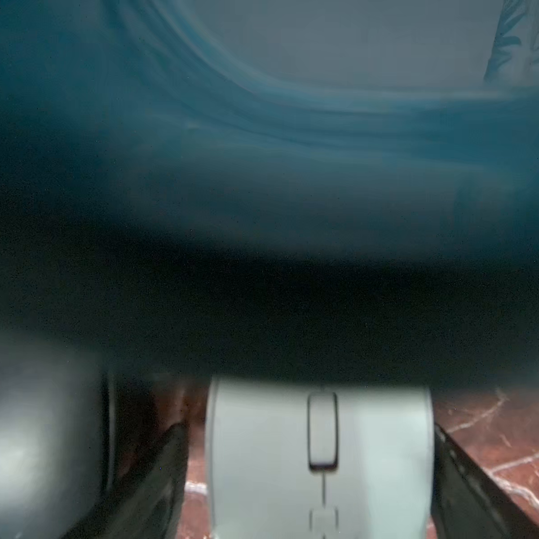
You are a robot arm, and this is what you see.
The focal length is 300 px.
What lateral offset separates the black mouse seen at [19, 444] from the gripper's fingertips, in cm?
6.0 cm left
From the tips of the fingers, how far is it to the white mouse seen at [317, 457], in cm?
2.8 cm
